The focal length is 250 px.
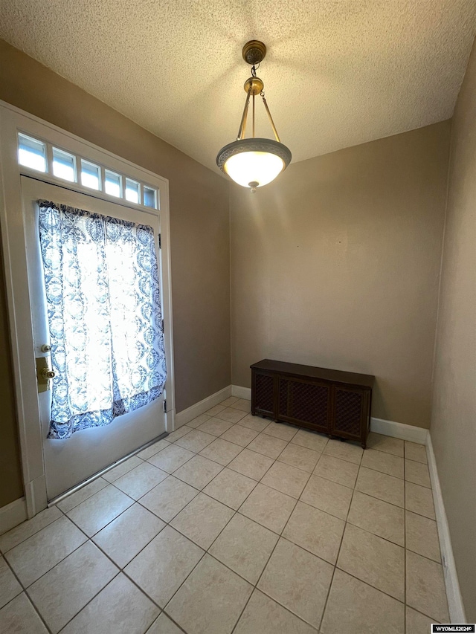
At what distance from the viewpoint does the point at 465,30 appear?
4.57 feet

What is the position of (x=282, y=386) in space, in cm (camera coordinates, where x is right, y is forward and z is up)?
(49, 274, -77)

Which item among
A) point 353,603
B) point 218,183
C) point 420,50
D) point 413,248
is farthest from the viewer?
point 218,183

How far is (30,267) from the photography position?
160 centimetres

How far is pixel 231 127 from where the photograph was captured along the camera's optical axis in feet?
7.32

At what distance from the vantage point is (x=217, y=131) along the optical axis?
2.29 m

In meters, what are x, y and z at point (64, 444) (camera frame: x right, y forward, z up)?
(-1.27, 1.81, -0.93)

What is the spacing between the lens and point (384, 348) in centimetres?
253

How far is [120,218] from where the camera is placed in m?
2.08

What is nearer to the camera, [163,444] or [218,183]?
[163,444]

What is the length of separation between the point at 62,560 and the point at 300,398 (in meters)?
2.13

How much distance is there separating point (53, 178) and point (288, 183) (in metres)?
2.30

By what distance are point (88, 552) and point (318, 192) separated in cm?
350

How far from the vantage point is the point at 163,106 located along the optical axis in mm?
1982

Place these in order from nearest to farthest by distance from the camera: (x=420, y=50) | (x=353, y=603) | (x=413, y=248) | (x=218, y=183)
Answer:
(x=353, y=603) < (x=420, y=50) < (x=413, y=248) < (x=218, y=183)

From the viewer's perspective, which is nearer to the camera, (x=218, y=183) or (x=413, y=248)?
(x=413, y=248)

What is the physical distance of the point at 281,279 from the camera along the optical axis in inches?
120

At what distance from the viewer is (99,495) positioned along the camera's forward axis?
71.8 inches

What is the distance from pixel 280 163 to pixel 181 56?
0.98 metres

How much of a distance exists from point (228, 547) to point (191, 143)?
328 cm

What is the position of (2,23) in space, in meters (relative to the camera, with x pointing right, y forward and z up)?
(-1.30, 1.37, 1.62)

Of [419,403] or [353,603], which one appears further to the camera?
[419,403]

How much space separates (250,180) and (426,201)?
5.97 feet
